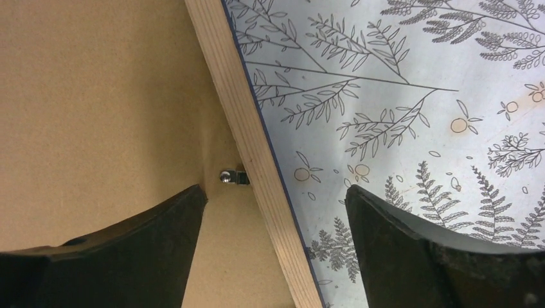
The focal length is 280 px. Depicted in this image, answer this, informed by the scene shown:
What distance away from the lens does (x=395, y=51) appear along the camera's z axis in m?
0.139

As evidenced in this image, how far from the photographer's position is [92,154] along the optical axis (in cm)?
15.6

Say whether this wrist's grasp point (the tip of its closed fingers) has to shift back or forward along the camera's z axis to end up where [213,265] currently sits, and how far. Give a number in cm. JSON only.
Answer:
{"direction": "forward", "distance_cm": 2.3}

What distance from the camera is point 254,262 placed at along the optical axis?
17.1 cm

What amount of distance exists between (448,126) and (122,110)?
176 millimetres

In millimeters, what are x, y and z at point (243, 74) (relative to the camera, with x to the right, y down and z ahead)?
(-15, -41, 137)

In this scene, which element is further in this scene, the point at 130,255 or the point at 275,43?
the point at 275,43

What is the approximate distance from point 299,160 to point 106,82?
0.362 feet

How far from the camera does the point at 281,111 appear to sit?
0.487 ft

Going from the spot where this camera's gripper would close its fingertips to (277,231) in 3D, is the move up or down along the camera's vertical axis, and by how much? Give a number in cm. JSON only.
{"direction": "down", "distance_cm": 2.3}

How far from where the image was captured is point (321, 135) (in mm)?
152

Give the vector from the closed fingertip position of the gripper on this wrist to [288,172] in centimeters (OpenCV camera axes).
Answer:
(0.9, -0.9, 0.8)

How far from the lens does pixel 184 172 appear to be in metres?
0.157

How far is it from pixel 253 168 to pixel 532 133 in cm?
15.1

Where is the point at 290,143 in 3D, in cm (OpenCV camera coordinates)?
(0.8, -0.8, 15.3)

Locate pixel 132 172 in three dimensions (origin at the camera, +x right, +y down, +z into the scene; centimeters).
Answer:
(-8.2, 0.9, 15.8)

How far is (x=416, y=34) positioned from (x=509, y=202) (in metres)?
0.111

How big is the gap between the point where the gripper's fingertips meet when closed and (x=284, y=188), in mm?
10

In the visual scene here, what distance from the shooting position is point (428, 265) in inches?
2.72

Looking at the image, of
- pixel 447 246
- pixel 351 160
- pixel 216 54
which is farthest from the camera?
pixel 351 160

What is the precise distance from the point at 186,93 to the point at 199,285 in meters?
0.119

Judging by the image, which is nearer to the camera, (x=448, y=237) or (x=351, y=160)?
(x=448, y=237)

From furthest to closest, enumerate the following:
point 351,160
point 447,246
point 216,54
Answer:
point 351,160, point 216,54, point 447,246

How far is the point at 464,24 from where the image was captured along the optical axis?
13.4cm

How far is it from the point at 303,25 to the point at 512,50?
10.5 centimetres

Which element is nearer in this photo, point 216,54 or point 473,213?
point 216,54

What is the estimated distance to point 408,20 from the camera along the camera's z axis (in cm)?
13.5
